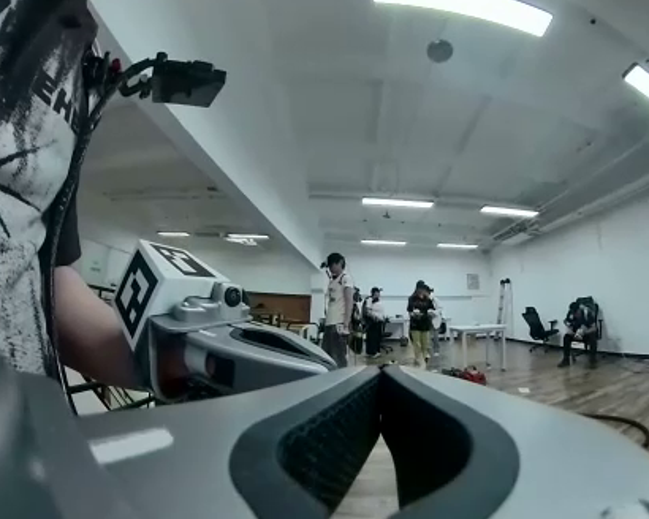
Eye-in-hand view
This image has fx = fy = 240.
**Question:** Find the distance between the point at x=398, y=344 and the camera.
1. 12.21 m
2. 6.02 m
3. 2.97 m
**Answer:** 2

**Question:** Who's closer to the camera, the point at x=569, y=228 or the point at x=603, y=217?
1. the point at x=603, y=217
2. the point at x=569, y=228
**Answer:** 1

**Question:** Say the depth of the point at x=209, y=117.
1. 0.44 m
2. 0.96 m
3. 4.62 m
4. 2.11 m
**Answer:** 4

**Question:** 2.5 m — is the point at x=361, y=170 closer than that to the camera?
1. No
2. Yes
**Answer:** 1

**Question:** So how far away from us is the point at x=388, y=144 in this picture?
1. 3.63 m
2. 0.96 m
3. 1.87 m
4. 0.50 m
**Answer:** 1

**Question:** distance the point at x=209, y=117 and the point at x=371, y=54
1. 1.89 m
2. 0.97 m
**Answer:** 1

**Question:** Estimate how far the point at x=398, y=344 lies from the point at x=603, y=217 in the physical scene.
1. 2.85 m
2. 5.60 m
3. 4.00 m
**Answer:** 2

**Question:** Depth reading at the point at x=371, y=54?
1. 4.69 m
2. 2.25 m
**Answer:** 2

